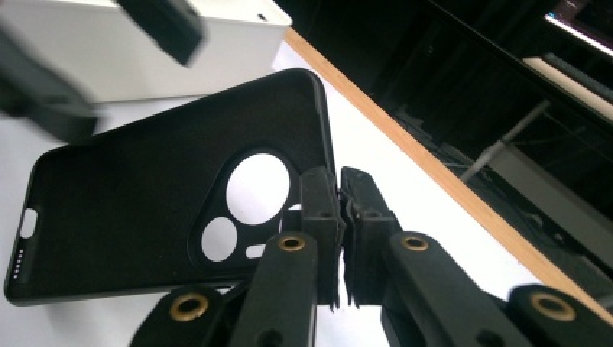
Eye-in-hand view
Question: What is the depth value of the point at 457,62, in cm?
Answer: 185.0 cm

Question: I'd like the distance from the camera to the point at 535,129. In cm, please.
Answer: 151.0 cm

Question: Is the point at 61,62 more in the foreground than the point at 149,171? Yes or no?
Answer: no

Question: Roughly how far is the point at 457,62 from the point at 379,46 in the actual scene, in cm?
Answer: 67.8 cm

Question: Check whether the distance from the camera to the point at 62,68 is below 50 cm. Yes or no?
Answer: yes

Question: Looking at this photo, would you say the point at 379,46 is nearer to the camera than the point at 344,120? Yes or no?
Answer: no

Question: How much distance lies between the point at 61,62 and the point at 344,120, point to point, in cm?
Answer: 31.4 cm

